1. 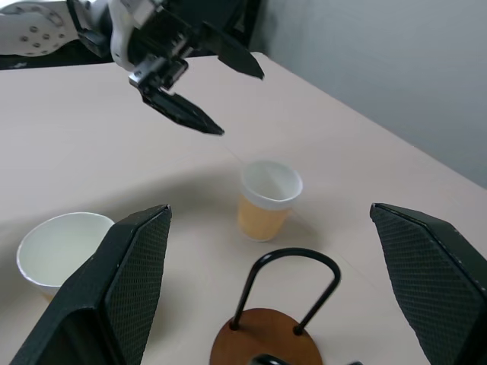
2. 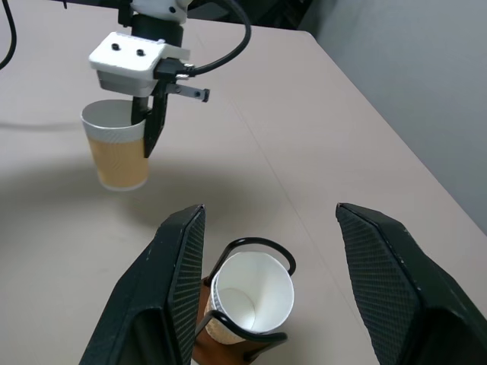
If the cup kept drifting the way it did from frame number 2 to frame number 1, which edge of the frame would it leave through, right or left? right
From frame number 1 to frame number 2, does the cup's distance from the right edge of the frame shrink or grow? grow
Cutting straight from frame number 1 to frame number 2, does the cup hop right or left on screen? left
